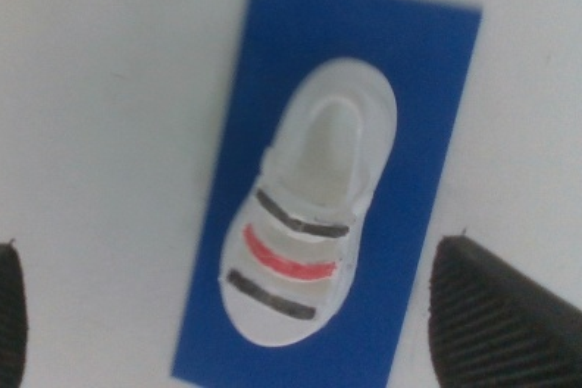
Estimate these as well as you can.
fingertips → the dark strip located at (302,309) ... 166 millimeters
